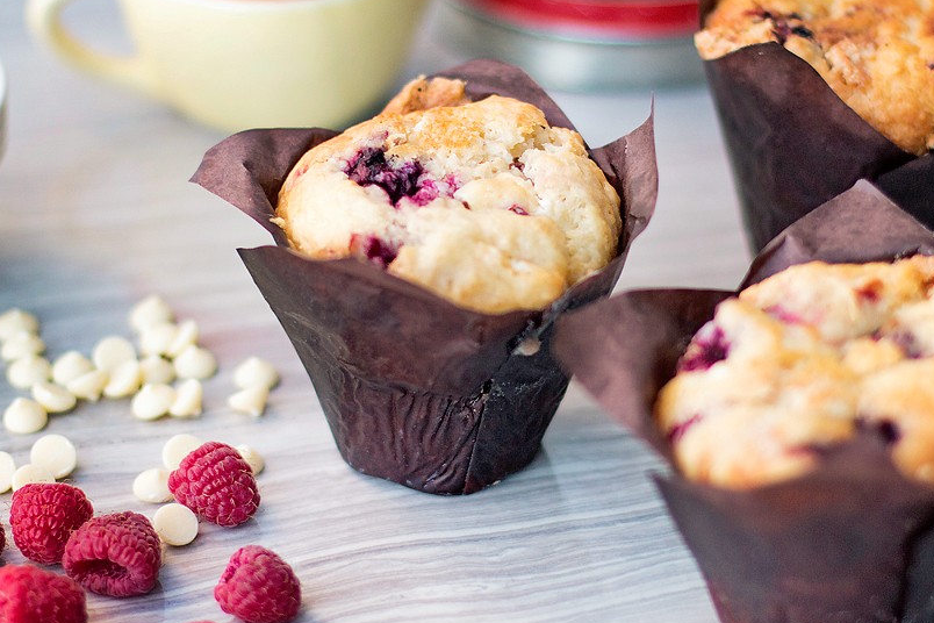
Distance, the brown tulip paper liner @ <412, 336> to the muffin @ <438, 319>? Straight line: 10 mm.
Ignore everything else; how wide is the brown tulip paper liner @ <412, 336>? Maybe 98 mm.
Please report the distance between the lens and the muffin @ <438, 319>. 371 mm from the camera.
